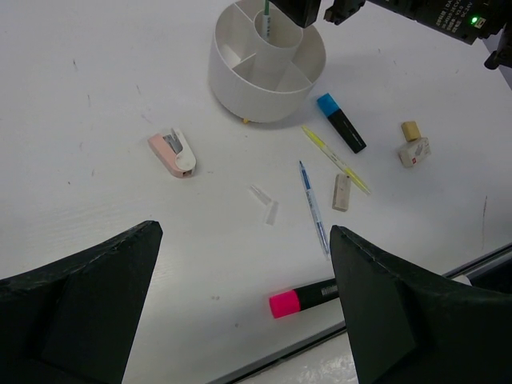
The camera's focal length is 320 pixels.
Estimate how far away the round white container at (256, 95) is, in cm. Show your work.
Actual size ≈ 13.7 cm
Edges: (214, 35), (310, 91)
Size in pixels = √((310 - 214)² + (91 - 35)²) = 111 px
Distance = focal length · actual size / size in pixels = 320 · 13.7 / 111 = 39.5 cm
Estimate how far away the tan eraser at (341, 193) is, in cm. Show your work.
Actual size ≈ 5.6 cm
Edges: (339, 210), (344, 173)
Size in pixels = √((344 - 339)² + (210 - 173)²) = 37 px
Distance = focal length · actual size / size in pixels = 320 · 5.6 / 37 = 48.4 cm
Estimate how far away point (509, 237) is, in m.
0.527
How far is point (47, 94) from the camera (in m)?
0.393
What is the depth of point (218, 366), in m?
0.353
